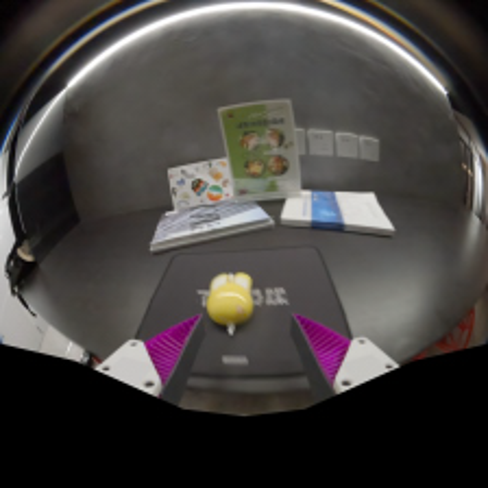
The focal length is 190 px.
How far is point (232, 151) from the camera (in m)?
0.528
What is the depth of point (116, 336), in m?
0.220
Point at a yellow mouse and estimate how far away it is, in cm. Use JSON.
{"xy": [229, 301], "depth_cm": 22.7}
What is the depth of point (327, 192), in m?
0.576
